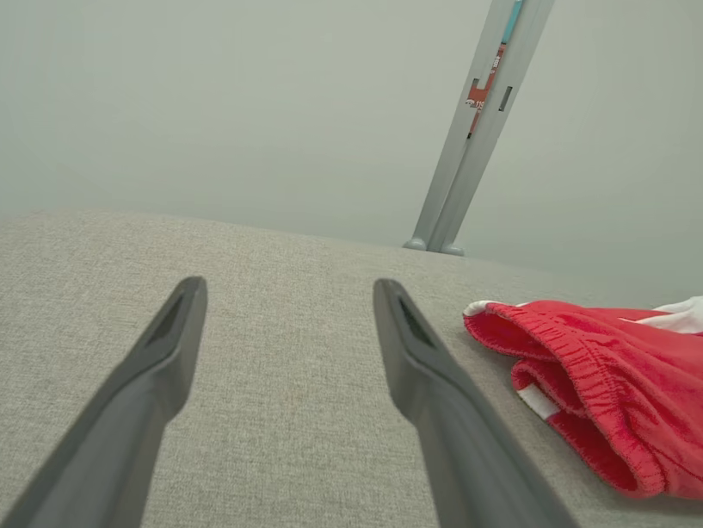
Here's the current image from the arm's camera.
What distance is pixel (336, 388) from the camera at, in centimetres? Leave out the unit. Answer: 24.2
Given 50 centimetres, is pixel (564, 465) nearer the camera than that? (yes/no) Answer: Yes.
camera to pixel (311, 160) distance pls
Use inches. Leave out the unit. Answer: 26.5
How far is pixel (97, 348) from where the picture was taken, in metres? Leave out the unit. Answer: 0.224
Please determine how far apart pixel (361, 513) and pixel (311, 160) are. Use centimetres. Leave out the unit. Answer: 56.4
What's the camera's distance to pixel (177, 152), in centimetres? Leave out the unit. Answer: 64.4
